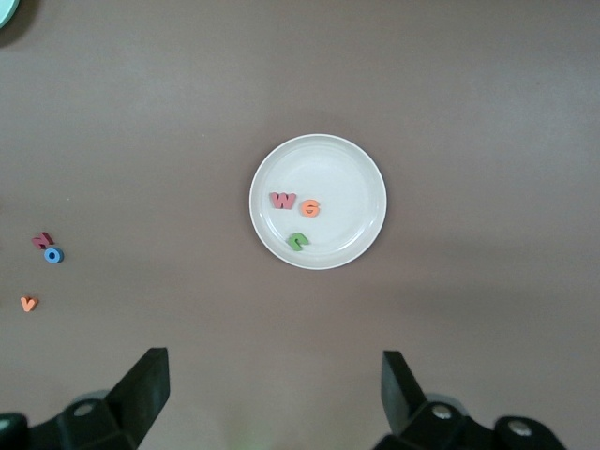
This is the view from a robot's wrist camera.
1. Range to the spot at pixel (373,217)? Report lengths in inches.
I'd estimate 21.1 in.
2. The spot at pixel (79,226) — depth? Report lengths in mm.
Around 574 mm.
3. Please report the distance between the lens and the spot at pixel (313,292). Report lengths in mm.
It's 579 mm away.
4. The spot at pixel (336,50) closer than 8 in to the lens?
no
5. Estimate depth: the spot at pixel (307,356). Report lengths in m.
0.603 m, roughly.
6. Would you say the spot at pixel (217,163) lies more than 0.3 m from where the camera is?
yes
